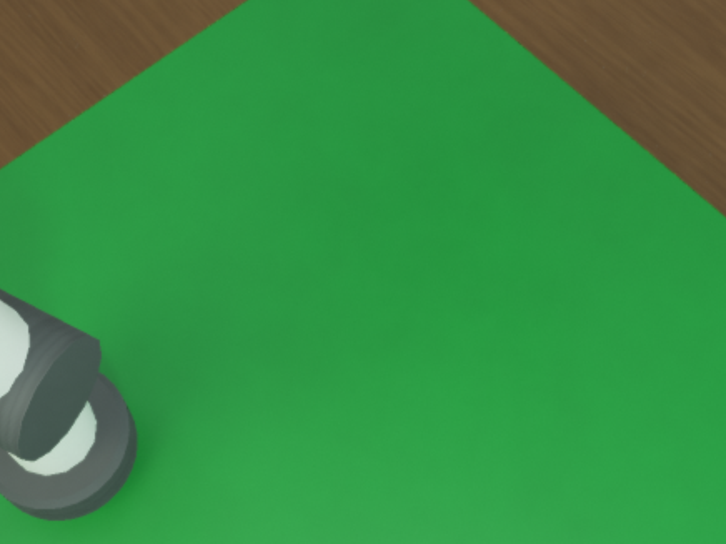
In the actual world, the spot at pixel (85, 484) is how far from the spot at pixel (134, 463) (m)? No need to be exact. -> 0.04 m
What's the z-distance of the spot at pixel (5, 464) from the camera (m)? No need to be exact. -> 0.58 m
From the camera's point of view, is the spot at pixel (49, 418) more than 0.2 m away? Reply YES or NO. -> YES
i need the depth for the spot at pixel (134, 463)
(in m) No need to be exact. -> 0.62 m
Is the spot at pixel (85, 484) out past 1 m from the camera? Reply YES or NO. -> NO
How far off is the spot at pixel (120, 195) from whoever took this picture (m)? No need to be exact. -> 0.69 m
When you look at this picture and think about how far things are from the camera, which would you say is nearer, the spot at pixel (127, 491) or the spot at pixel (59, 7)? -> the spot at pixel (127, 491)
